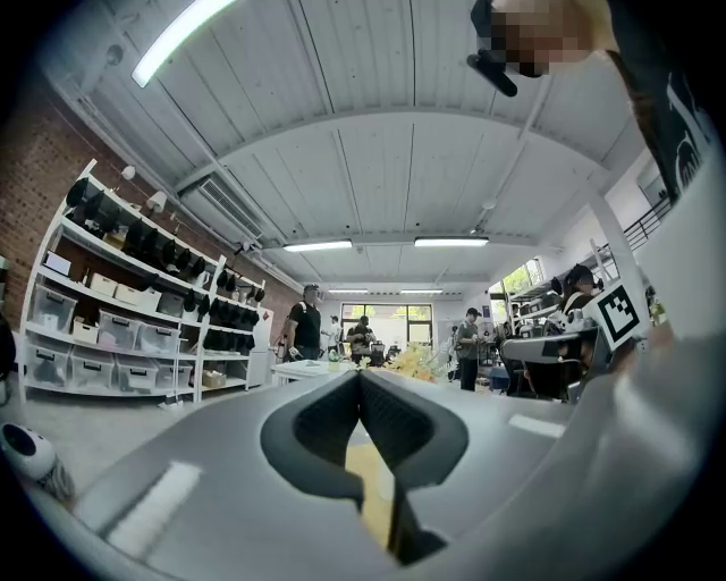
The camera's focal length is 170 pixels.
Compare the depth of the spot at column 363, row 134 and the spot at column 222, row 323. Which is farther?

the spot at column 222, row 323

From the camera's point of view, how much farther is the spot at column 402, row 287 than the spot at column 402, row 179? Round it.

3.1 m

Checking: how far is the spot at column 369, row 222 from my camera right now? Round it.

2.8 m

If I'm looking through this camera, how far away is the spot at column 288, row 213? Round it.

2.6 m

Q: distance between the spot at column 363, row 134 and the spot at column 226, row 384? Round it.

3.9 m

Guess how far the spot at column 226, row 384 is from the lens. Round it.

2.1 m

